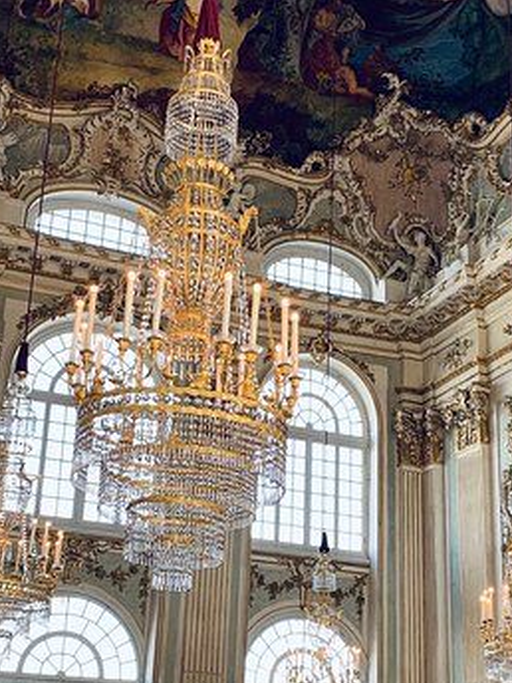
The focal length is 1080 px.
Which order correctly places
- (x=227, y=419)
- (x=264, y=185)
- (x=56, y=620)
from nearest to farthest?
1. (x=227, y=419)
2. (x=56, y=620)
3. (x=264, y=185)

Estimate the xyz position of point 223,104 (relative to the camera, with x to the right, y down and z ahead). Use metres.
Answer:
(-0.23, -1.65, 7.68)

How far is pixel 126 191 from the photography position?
16922mm

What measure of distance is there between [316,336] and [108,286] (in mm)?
3377

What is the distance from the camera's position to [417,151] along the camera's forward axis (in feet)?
59.4

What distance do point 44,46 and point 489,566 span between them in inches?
397

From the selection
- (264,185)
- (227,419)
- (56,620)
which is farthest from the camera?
(264,185)

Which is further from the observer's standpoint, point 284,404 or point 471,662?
point 471,662

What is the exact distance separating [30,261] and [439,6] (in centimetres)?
729

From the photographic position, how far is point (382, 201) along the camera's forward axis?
1817 centimetres

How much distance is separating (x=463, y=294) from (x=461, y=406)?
1668 millimetres

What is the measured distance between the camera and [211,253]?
279 inches

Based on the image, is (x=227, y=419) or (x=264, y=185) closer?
(x=227, y=419)

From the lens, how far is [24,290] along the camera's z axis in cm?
1576

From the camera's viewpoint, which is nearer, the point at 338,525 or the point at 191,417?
the point at 191,417

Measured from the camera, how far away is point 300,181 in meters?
18.0

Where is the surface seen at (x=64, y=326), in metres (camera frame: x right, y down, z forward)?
(-2.84, -0.21, 16.05)

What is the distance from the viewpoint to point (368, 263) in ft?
59.1

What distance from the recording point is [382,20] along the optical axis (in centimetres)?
1706

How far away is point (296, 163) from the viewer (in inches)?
709

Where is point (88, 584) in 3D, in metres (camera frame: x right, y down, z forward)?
(-2.33, 3.37, 14.78)

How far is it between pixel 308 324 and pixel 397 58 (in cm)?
445

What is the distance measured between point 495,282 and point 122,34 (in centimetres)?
683
